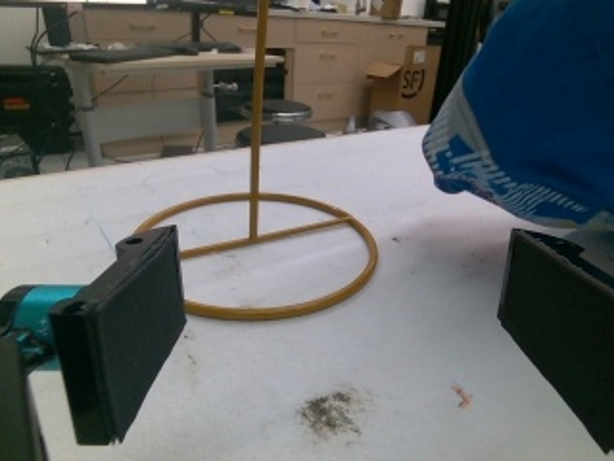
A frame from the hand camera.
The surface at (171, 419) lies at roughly 148 millimetres from the camera.
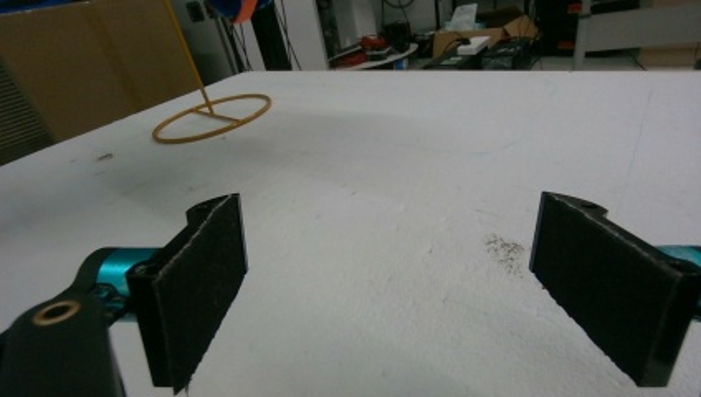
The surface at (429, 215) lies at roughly 219 millimetres from the camera.
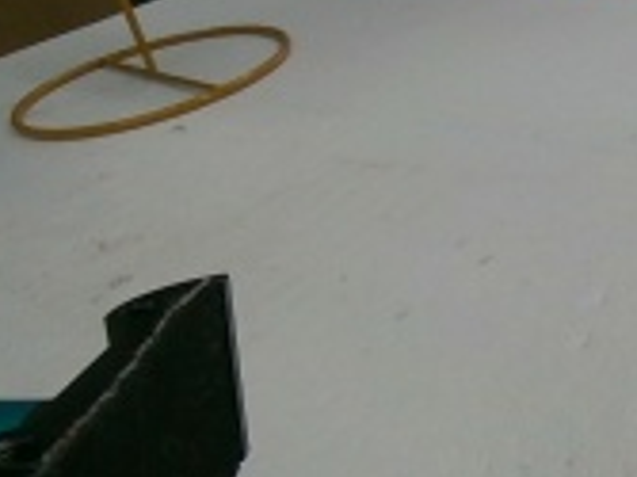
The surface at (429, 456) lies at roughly 186 millimetres from the camera.
